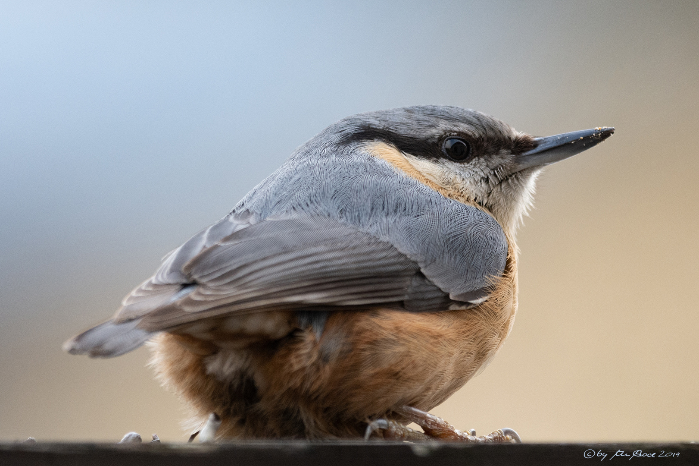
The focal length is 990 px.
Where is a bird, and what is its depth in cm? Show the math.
Location: (349, 281)
Opposite edges: (164, 386), (613, 130)
Apparent size = √((613 - 164)² + (386 - 130)²) = 517 px
Actual size ≈ 9.8 cm
Depth = focal length · actual size / apparent size = 990 · 9.8 / 517 = 18.8 cm
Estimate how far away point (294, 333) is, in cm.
17.7
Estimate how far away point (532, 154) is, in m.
0.233
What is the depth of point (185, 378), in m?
0.188
